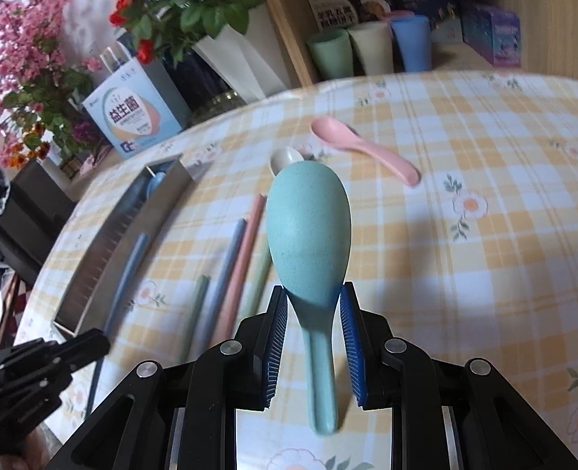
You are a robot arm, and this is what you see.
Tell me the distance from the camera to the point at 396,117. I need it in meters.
0.292
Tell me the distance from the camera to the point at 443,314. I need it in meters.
0.149
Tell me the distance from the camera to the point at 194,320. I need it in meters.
0.218
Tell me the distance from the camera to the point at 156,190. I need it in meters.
0.313
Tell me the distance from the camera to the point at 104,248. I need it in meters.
0.326
